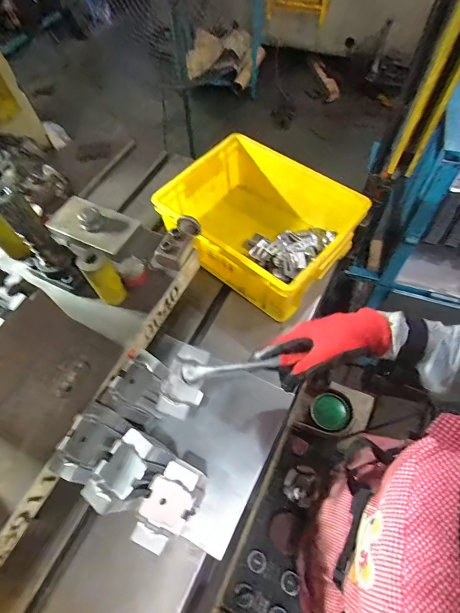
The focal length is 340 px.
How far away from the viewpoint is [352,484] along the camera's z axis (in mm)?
421

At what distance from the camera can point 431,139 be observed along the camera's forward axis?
80.8 cm

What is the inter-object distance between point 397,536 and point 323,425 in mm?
419

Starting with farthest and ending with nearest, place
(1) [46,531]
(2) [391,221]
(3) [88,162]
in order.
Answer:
1. (2) [391,221]
2. (3) [88,162]
3. (1) [46,531]

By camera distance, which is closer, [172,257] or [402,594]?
[402,594]

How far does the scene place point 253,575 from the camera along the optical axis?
57.9 cm

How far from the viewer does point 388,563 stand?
0.252 metres

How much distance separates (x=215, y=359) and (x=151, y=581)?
34.2cm

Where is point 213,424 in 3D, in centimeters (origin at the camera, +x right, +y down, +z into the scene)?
(-2.7, 19.7, 57.2)

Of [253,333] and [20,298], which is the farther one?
[253,333]

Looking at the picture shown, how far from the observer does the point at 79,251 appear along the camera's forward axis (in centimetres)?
62.7

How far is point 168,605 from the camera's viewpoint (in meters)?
0.486

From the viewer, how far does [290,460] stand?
66.6cm

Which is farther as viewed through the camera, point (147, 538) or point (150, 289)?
point (150, 289)

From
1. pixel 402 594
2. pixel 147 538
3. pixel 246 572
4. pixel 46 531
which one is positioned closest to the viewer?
pixel 402 594

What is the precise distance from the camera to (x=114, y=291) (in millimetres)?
518

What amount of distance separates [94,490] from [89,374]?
0.162m

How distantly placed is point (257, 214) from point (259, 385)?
0.427 m

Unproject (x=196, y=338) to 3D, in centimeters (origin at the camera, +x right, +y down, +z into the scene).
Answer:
(-6.7, 6.3, 68.5)

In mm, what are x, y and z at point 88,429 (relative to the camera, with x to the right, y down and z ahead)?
(-184, 159, 447)

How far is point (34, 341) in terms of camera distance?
50.8 cm

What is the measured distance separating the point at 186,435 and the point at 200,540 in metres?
0.145

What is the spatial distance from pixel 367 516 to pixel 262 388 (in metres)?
0.274
